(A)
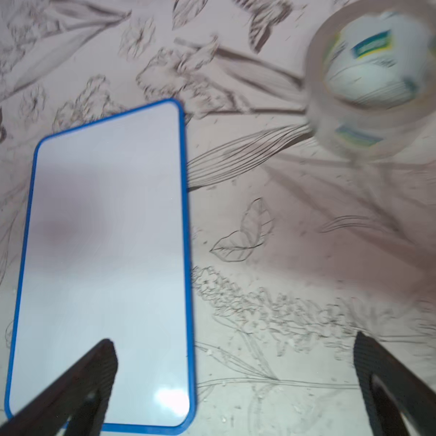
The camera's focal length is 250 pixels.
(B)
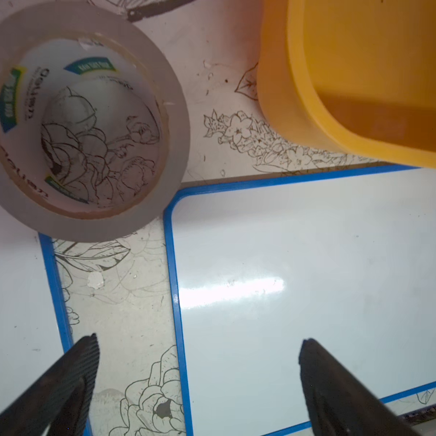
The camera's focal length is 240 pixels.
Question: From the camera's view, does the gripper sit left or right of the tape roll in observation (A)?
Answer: left

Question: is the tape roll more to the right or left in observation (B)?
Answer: left

